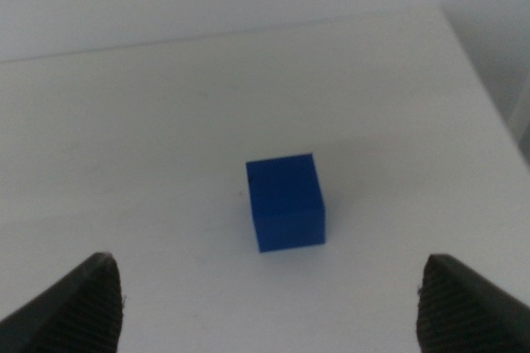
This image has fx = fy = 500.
What would you say the width of the blue cube is? Tell me briefly. The real-world width of the blue cube is close to 2.0 inches.
